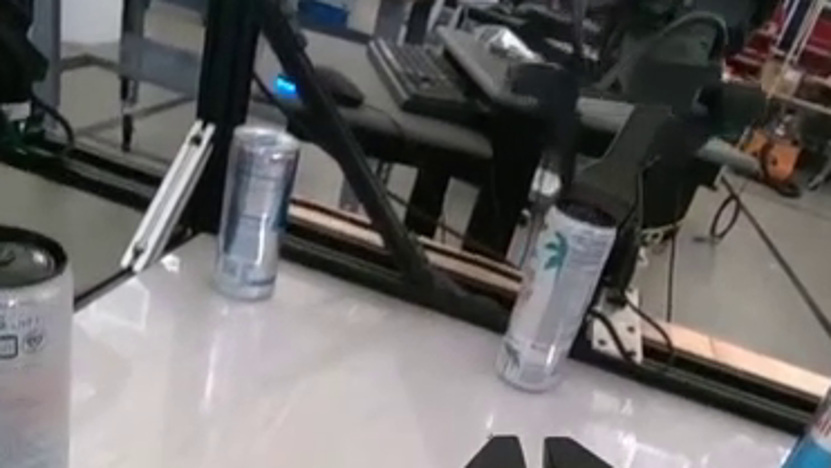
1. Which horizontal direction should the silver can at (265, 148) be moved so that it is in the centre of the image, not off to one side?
right
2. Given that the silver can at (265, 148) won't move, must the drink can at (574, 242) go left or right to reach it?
left
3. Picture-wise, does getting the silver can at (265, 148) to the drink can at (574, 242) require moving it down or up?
down
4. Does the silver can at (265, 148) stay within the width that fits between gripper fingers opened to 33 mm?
no
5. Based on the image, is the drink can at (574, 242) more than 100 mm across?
no
